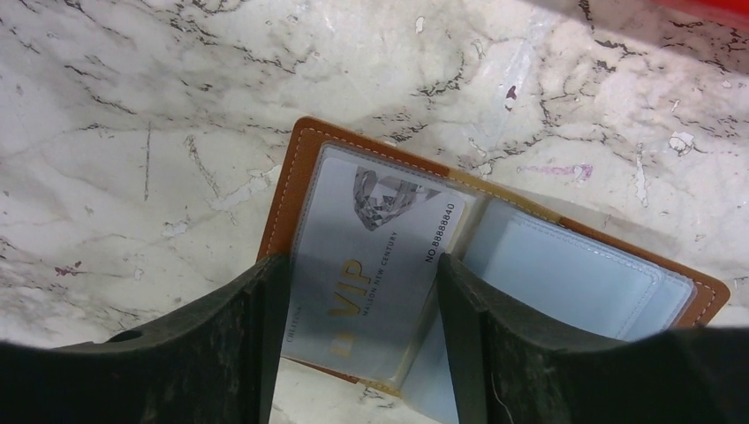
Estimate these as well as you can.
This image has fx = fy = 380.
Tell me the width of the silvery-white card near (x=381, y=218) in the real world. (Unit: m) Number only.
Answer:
0.053
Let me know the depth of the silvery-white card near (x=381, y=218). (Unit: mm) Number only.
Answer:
136
